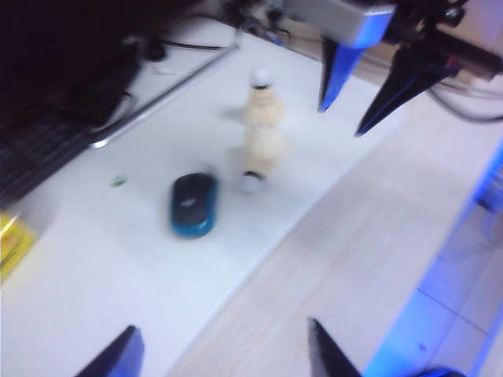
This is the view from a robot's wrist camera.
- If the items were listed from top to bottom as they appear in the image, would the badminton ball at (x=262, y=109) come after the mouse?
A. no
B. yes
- A
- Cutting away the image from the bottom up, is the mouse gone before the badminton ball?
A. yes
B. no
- A
